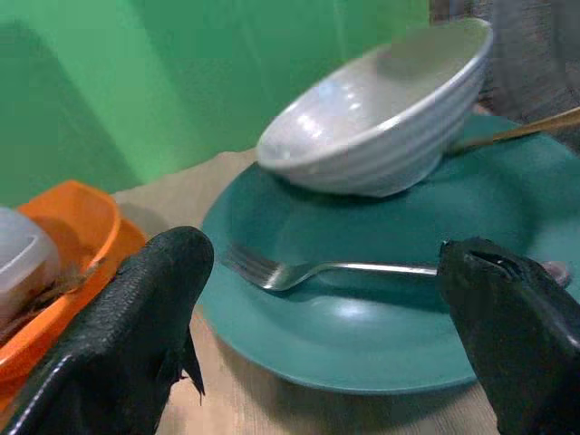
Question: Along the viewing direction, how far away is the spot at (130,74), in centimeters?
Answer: 32.9 cm

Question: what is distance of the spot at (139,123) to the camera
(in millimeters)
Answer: 355 mm

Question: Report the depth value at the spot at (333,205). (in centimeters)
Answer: 25.3 cm

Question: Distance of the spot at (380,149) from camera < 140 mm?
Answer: no

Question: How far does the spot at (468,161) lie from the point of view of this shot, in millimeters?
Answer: 231 mm

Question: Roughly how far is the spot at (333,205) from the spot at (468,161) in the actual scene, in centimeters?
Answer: 9.1 cm

